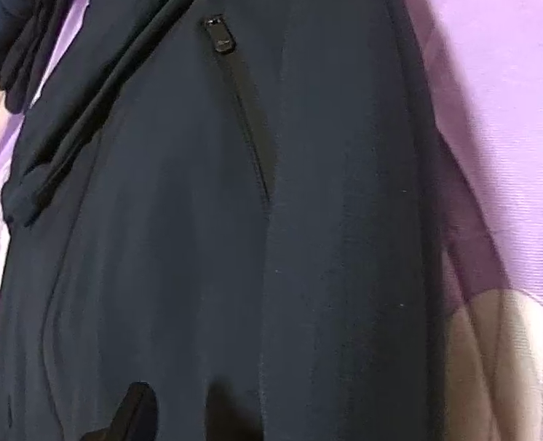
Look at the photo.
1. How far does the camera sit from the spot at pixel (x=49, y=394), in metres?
Looks like 0.221 metres.
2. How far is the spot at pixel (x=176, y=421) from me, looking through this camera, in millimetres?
Somewhere near 136 millimetres.
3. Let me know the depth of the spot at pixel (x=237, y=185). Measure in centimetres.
Depth: 15.1 centimetres.
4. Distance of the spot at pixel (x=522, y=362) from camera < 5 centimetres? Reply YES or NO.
NO
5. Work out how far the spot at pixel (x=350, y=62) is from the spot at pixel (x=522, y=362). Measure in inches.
Somewhere around 3.1 inches.
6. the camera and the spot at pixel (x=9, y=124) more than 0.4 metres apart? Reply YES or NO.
YES
